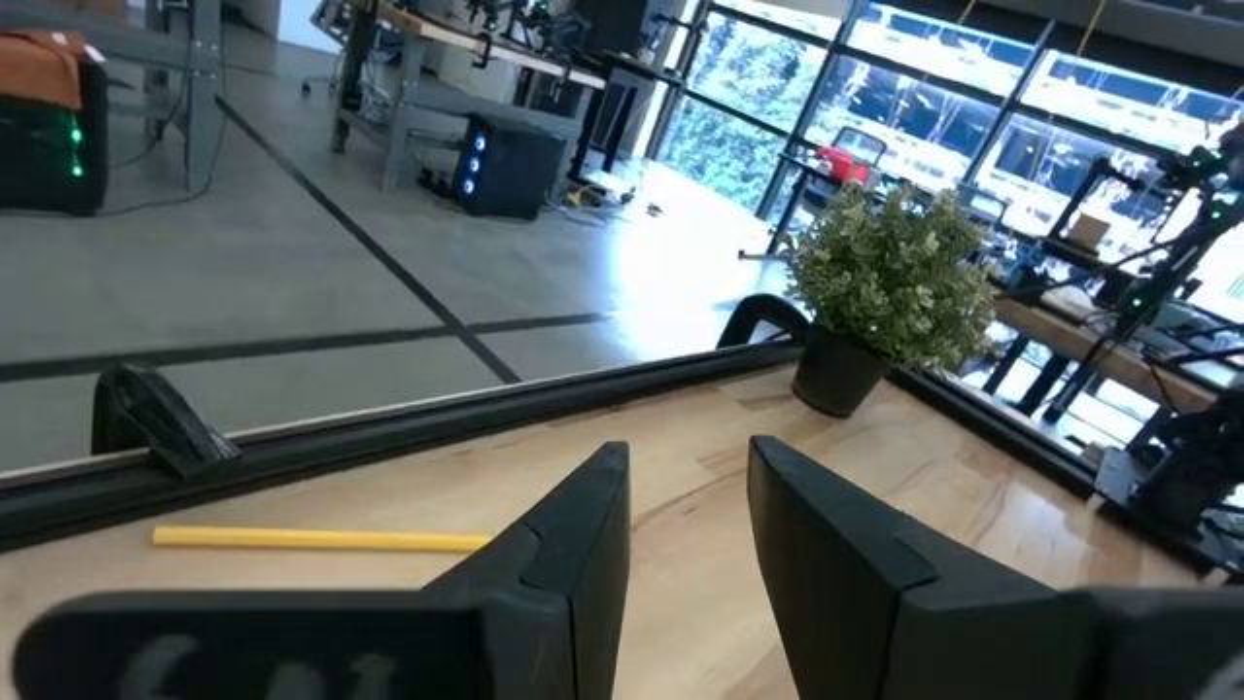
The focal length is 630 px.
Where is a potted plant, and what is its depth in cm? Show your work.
Location: (887, 284)
Opposite edges: (804, 303), (990, 295)
Apparent size = √((990 - 804)² + (303 - 295)²) = 186 px
Physical size ≈ 14.9 cm
Distance from the camera = focal length × physical size / apparent size = 630 × 14.9 / 186 = 50.5 cm
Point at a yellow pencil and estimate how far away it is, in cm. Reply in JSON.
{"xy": [170, 535], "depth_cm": 25.1}
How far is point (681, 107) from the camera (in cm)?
467.3
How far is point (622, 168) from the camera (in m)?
4.586
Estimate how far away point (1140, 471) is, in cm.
71.7
